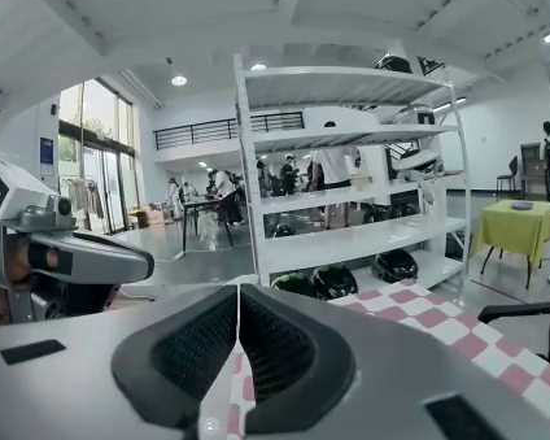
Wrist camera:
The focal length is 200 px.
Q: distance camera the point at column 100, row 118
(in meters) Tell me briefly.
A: Depth: 3.51 metres.
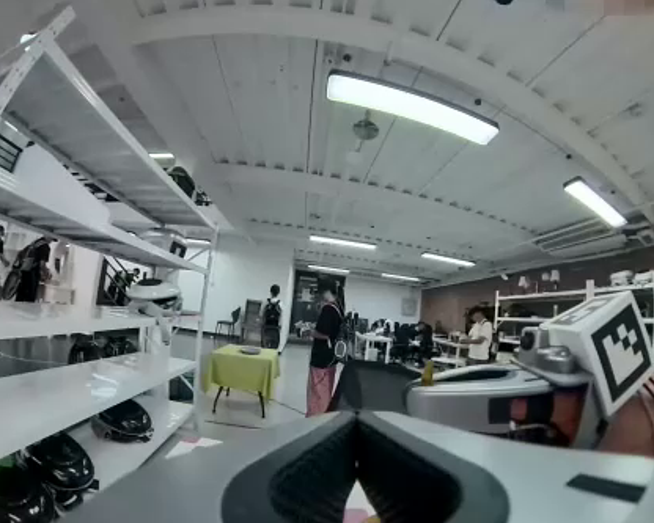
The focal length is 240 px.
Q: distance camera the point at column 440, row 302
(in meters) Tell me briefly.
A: Depth: 4.62 metres.
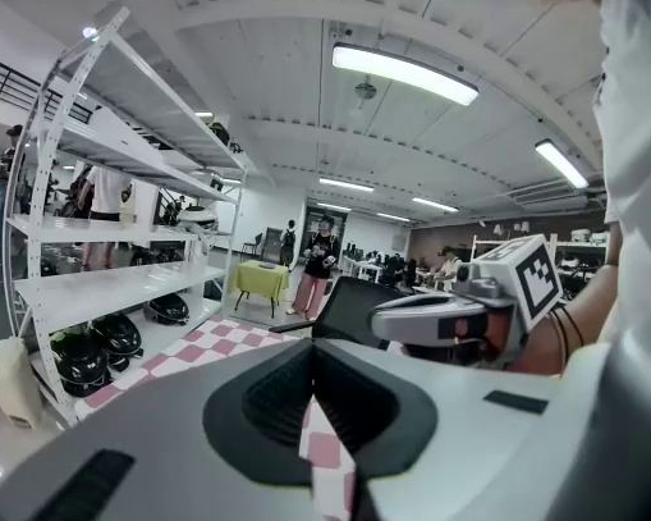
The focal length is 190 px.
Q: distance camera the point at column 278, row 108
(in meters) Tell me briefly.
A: Depth: 2.16 metres.
